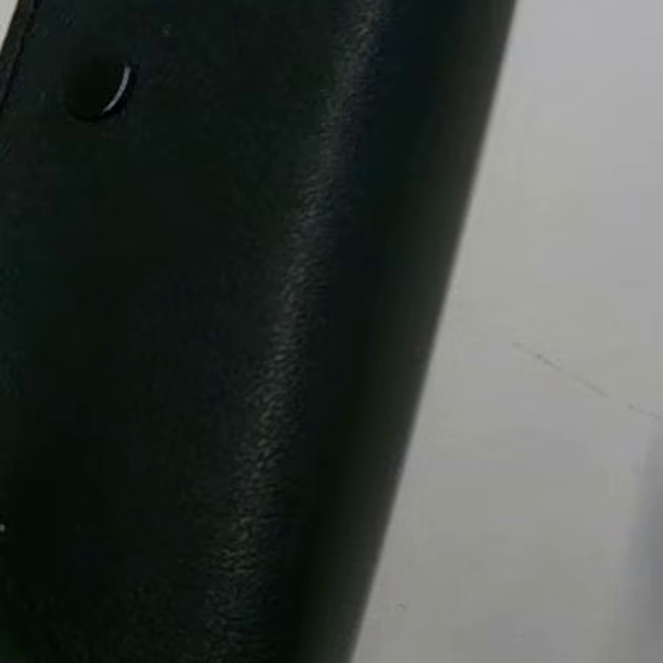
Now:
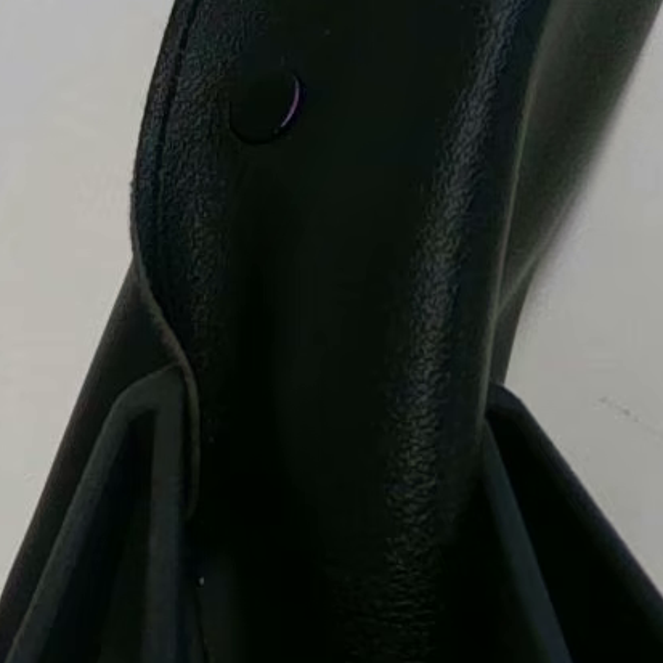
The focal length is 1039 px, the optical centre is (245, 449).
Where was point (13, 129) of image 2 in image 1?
out of view
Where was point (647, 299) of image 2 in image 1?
[517, 262]
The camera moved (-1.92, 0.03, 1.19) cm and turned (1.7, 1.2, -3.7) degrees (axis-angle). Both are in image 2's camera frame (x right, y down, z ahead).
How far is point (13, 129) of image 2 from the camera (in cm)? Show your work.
Match in image 1: out of view, so can't triangulate
Estimated depth ≈ 16.7 cm
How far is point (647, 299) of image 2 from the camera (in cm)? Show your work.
Match in image 1: (517, 262)
Lens distortion: small
Corrected for the turn = (517, 262) rotated by (-1.7, -1.2, 3.7) degrees = (503, 312)
Disparity in x = 503 - 647 = -144 px
Pixels from centre = 503 - 245 = 258 px
Depth = (focal length · move right - pixels from centre · move ahead) / disparity = (1039 · (-1.92) - 258 · 1.19) / (-144) = (-1994.88 - 307.02) / (-144) = -2301.9 / (-144) = 16.0 cm
